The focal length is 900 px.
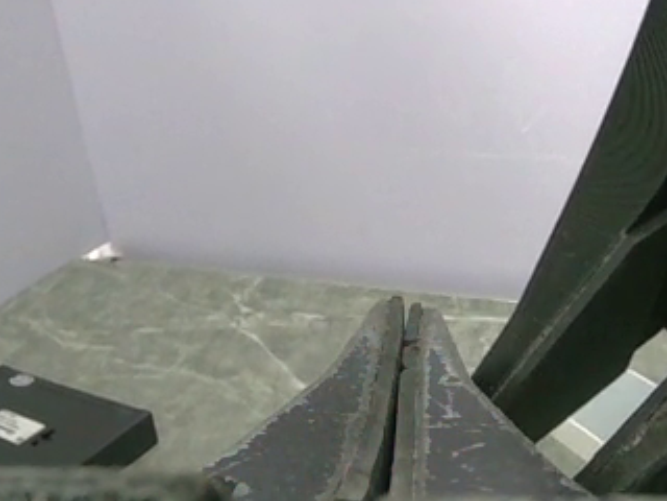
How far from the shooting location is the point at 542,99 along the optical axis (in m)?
0.722

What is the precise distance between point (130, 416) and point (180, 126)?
355mm

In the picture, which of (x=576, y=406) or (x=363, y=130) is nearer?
(x=576, y=406)

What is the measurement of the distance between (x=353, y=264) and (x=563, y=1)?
32.5 cm

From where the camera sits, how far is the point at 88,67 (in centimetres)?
91.5

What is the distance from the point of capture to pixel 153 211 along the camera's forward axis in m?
0.958

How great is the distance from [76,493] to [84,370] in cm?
73.6

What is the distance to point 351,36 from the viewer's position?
2.543 feet

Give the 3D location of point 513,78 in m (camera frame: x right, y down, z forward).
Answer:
(0.149, -0.142, 0.725)

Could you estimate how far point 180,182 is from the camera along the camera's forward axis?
925 millimetres

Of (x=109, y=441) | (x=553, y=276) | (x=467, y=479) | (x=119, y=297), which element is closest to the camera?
(x=467, y=479)

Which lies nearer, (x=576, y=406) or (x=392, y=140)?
(x=576, y=406)

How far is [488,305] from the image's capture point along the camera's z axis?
0.751m

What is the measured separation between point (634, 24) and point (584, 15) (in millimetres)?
39

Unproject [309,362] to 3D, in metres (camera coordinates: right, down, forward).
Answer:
(-0.016, 0.085, 0.704)

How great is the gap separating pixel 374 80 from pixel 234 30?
5.52 inches

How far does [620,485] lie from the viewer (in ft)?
0.456

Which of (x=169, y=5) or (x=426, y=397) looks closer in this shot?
(x=426, y=397)

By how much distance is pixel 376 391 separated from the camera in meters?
0.103

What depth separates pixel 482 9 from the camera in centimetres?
71.4

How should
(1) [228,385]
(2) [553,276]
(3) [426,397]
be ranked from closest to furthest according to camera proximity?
1. (3) [426,397]
2. (2) [553,276]
3. (1) [228,385]

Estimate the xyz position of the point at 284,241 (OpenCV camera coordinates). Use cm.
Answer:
(-4.5, -1.0, 89.8)

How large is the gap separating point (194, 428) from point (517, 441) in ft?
1.893
